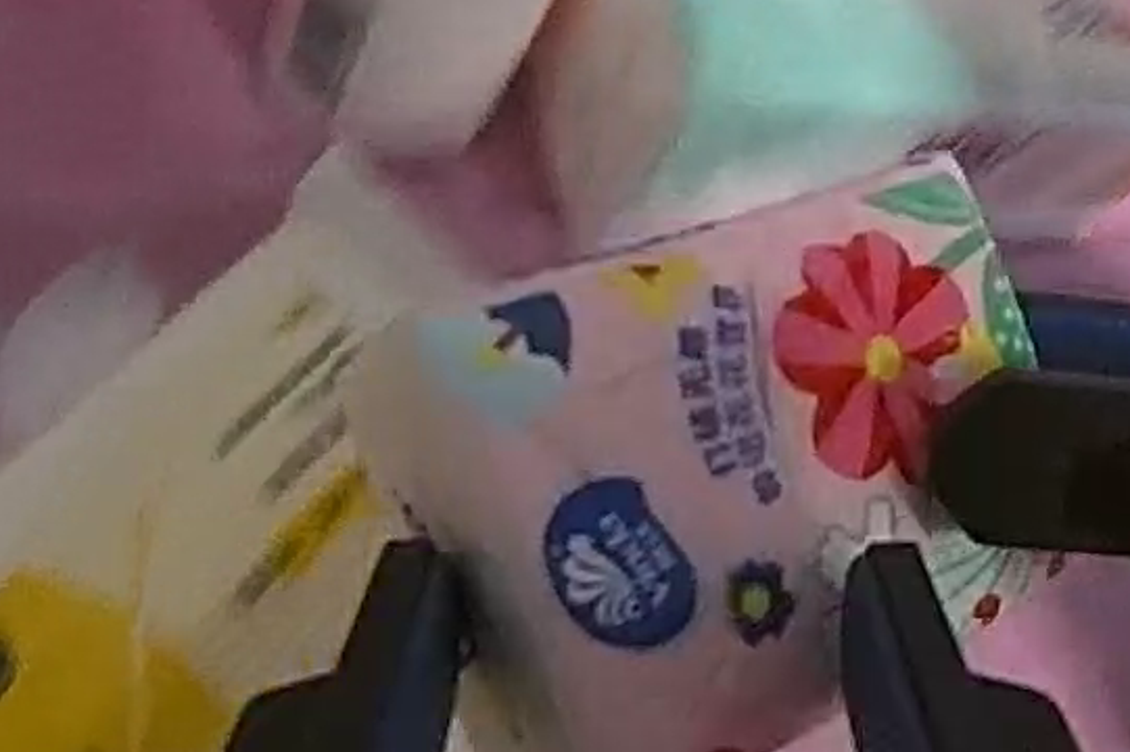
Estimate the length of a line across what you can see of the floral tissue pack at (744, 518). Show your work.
Physical size ≈ 5.0 cm
Edges: (639, 246), (822, 720)
Size in pixels = sqrt((822 - 639)^2 + (720 - 246)^2) = 508 px
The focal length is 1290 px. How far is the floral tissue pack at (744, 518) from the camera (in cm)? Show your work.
Distance from the camera = focal length * physical size / size in pixels = 1290 * 5.0 / 508 = 12.7 cm
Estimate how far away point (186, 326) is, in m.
0.17
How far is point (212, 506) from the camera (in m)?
0.16
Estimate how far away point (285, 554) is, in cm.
16.2
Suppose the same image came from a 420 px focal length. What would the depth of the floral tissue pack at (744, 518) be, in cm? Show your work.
Distance from the camera = focal length * physical size / size in pixels = 420 * 5.0 / 508 = 4.1 cm
